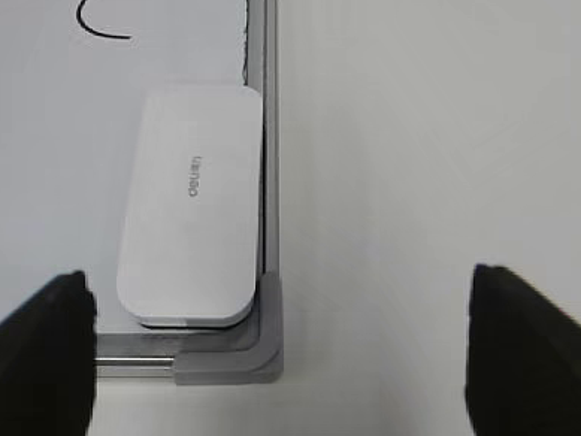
In this image, the depth of the white table at (463, 133) is roughly 416 mm.
From the viewpoint, the point at (324, 129) is farther than the eraser at (190, 206) by approximately 71 mm.
The depth of the point at (578, 426) is 81 mm.
The camera sees the point at (514, 227) at a depth of 385 mm.
The point at (269, 217) sits 371 mm from the camera.
